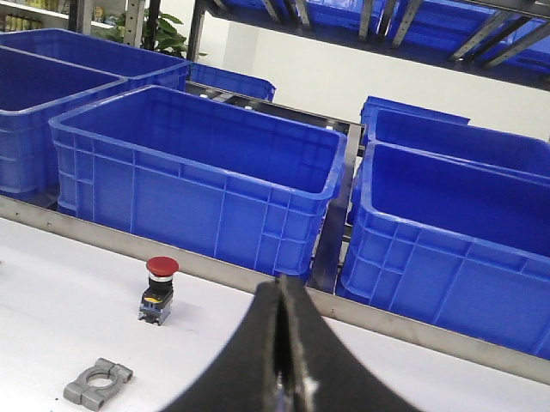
the spot at pixel [339, 270] camera distance ... 68cm
the spot at pixel [345, 375] range from camera ... 7cm
real distance the spot at pixel [72, 326] to the spot at pixel [486, 166] ... 75cm
depth offset the spot at pixel [486, 166] relative to the spot at pixel [72, 326] ... 32cm
nearest pick (the spot at pixel [242, 227], the spot at pixel [415, 190]) ... The spot at pixel [242, 227]
measured distance the spot at pixel [415, 190] to the spot at pixel [469, 294] ... 31cm
